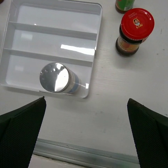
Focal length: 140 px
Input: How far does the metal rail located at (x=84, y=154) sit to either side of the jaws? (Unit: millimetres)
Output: 15mm to the left
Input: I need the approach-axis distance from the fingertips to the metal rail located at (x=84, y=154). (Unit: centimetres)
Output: 1.4cm
